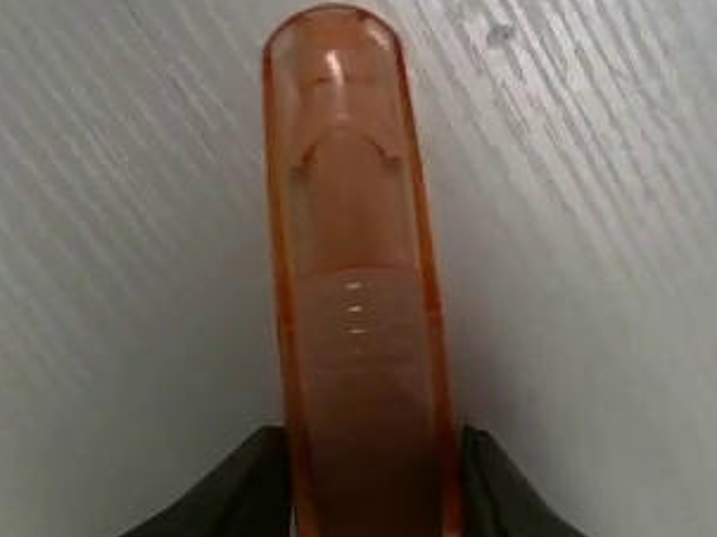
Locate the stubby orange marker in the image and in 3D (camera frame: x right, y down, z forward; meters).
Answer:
(357, 312), at (0.000, 0.007, 0.135)

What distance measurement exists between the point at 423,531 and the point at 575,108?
68 mm

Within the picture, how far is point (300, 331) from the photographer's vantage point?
0.137 meters

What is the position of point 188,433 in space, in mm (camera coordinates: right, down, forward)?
(-27, 27, 150)

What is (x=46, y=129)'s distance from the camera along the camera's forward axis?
14.5 centimetres

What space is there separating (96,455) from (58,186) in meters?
0.043

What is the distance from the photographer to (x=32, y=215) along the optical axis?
0.147m

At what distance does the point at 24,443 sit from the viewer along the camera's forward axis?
152mm

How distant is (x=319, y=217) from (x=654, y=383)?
59mm

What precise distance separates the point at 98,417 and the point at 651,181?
0.095 metres

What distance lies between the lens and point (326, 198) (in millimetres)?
136

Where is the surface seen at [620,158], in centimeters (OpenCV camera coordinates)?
(4.0, -1.7, 14.1)

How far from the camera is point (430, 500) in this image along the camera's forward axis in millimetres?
139

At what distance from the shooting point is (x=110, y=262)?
14.7 cm

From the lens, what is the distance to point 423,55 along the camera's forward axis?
0.140 meters
